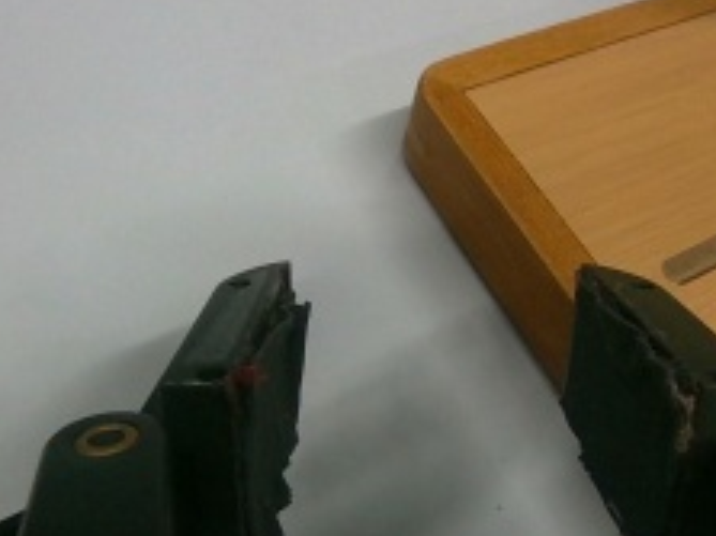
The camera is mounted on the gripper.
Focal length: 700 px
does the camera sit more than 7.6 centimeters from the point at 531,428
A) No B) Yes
B) Yes

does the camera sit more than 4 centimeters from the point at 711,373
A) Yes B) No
A) Yes

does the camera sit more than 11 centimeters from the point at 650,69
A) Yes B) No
A) Yes

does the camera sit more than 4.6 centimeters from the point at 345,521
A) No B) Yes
B) Yes

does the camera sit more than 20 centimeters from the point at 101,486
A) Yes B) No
B) No

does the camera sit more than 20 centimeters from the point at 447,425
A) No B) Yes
A) No

